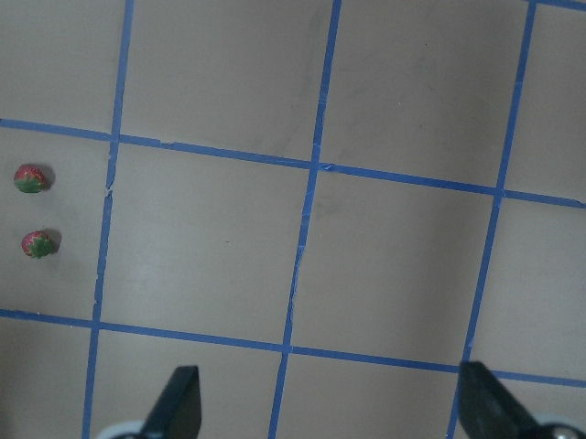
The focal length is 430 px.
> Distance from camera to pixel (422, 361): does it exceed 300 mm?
yes
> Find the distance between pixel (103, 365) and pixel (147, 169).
roughly 262 mm
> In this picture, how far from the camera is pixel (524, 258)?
roughly 550 mm
